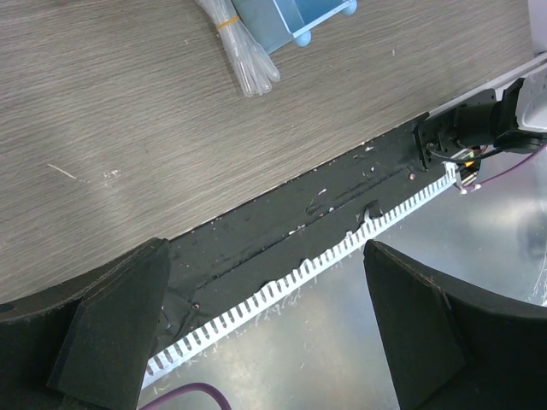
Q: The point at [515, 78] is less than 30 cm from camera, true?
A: No
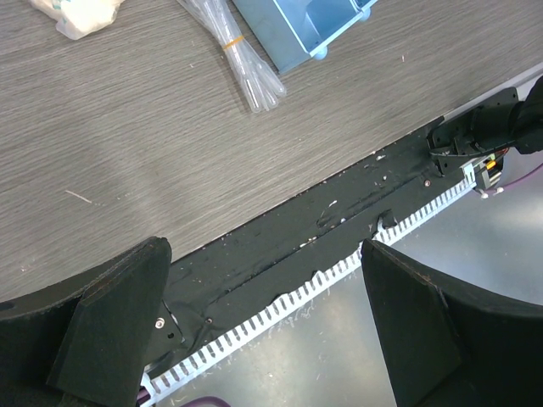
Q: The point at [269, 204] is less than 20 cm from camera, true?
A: No
